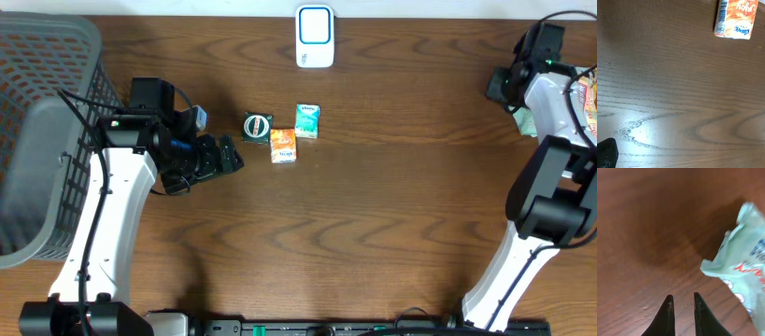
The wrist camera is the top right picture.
Query: If the gripper moves 3.1 in in the direction it points, is it still short of the orange box at column 736, row 18, or not?
(A) No
(B) Yes
Result: (B) Yes
Query: If the gripper were to line up with the orange box at column 736, row 18, would it shift left or right?
(A) right
(B) left
Result: (A) right
Query: In its own camera frame, must the tool tip rise or drop to point straight at the orange box at column 736, row 18?
(A) up
(B) down
Result: (A) up
